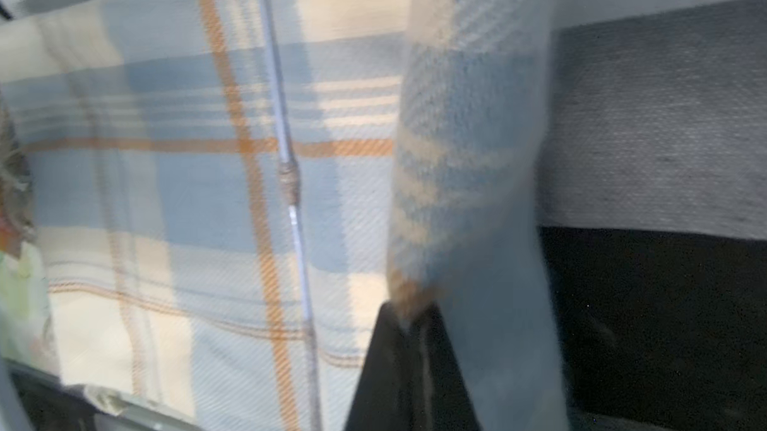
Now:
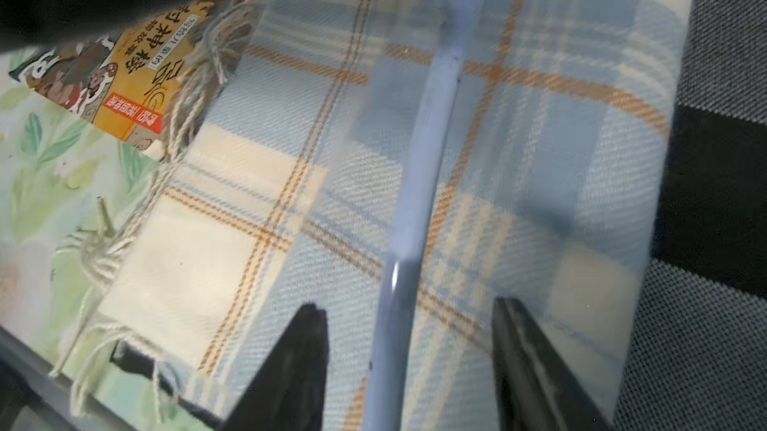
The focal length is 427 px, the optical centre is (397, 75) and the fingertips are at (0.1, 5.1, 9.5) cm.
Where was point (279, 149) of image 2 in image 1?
[92, 226]
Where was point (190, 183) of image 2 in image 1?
[60, 275]
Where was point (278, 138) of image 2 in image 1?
[86, 217]
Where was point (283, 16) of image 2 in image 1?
[24, 106]
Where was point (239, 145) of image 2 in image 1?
[68, 233]
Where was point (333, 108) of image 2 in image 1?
[106, 177]
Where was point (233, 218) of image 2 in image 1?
[99, 289]
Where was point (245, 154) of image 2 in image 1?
[75, 238]
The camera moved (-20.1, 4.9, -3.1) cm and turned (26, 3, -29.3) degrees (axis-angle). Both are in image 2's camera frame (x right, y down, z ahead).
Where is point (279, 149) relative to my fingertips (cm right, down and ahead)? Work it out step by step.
Same point in image 1: (92, 226)
Lens distortion: small
Corrected for the turn = (92, 226) rotated by (-26, -3, 29.3) degrees = (-113, 256)
Parallax in x = -113 - 279 = -392 px
Pixels from centre = -113 - 397 = -510 px
Depth = (focal length * move right - pixels from centre * move ahead) / parallax = (427 * (-20.1) - (-510) * (-3.1)) / (-392) = (-8582.7 - 1581) / (-392) = -10163.7 / (-392) = 25.9 cm
Right of the camera ~ -7.2 cm
Down from the camera ~ 4.2 cm
Offset = (right, down, depth) - fingertips = (-7.2, 4.2, 25.9) - (0.1, 5.1, 9.5) = (-7.3, -0.9, 16.4) cm
Would closing now pinch that exact spot? no
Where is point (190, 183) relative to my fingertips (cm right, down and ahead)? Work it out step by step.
Same point in image 1: (60, 275)
Lens distortion: small
Corrected for the turn = (60, 275) rotated by (-26, -3, 29.3) degrees = (-211, 296)
Parallax in x = -211 - 190 = -401 px
Pixels from centre = -211 - 397 = -608 px
Depth = (focal length * move right - pixels from centre * move ahead) / parallax = (427 * (-20.1) - (-608) * (-3.1)) / (-401) = (-8582.7 - 1884.8) / (-401) = -10467.5 / (-401) = 26.1 cm
Right of the camera ~ -12.8 cm
Down from the camera ~ 6.2 cm
Offset = (right, down, depth) - fingertips = (-12.8, 6.2, 26.1) - (0.1, 5.1, 9.5) = (-12.9, 1.1, 16.6) cm
Would closing now pinch that exact spot? no
